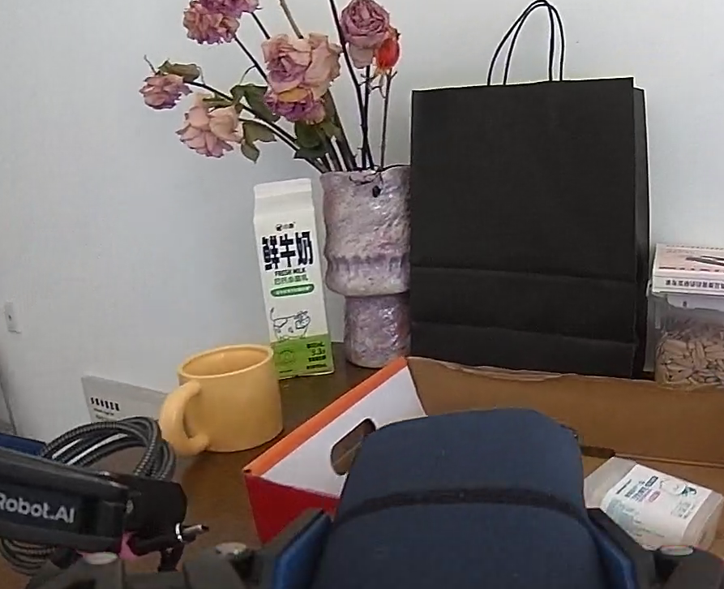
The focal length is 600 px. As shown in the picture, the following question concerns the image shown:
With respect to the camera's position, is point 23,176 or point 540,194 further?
point 23,176

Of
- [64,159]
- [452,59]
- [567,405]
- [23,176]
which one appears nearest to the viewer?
[567,405]

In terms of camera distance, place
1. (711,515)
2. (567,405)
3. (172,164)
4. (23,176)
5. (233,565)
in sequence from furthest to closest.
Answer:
1. (23,176)
2. (172,164)
3. (567,405)
4. (711,515)
5. (233,565)

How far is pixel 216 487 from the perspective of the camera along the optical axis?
0.48m

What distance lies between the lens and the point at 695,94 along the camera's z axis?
564mm

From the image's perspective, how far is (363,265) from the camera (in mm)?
698

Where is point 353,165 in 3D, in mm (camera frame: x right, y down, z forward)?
(-13, -153, 710)

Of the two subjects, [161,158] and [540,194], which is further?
[161,158]

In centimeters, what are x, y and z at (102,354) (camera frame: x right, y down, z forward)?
(-59.2, 11.7, 127.7)

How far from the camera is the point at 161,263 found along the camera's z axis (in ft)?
3.57

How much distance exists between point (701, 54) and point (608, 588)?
2.114 feet

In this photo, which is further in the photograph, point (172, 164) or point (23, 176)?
point (23, 176)

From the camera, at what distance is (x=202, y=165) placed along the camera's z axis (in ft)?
3.23

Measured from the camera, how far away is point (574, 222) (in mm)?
565

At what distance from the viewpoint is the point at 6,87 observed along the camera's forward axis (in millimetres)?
1320

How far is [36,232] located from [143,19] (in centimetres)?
62.6

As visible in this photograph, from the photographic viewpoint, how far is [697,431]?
0.41m

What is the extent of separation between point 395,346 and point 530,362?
0.18 m

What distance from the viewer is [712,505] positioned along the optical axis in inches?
11.76

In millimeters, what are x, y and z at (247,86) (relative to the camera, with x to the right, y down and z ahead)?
(-147, -259, 713)

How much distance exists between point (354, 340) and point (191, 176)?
1.523ft

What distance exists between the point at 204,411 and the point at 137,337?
2.392 feet

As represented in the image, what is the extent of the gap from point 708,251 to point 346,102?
1.589 ft
